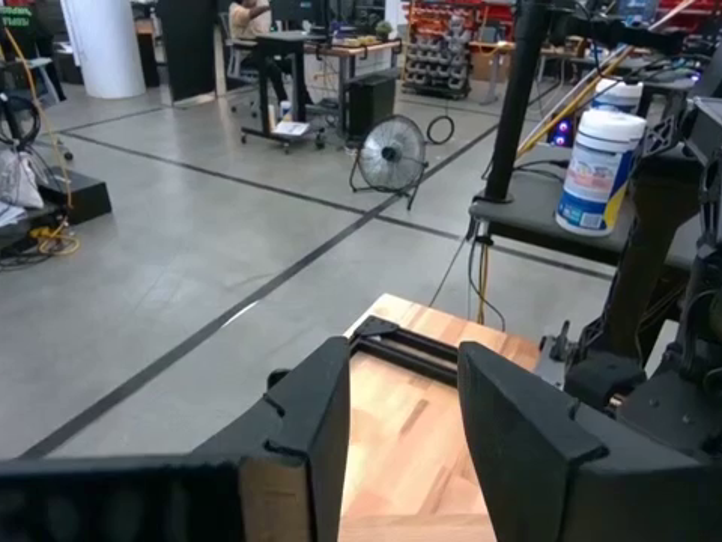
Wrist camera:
1. 7.4 m — is the point at (x=274, y=240) closer than that to the camera? Return a boolean.
true
2. i need the depth for the point at (x=349, y=499)
Round it.
I'd estimate 0.6 m.
3. what depth is the point at (x=140, y=292) at
Round it.
I'd say 2.5 m.
4. how far away is the point at (x=266, y=360) from the point at (x=337, y=453)
Round it.
Roughly 2.1 m.
5. Please tell me whether the point at (x=337, y=453) or the point at (x=266, y=360) is farther from the camera.
The farther one is the point at (x=266, y=360).
6. nearer the camera? the point at (x=497, y=416) or the point at (x=74, y=91)
The point at (x=497, y=416), by the look of it.
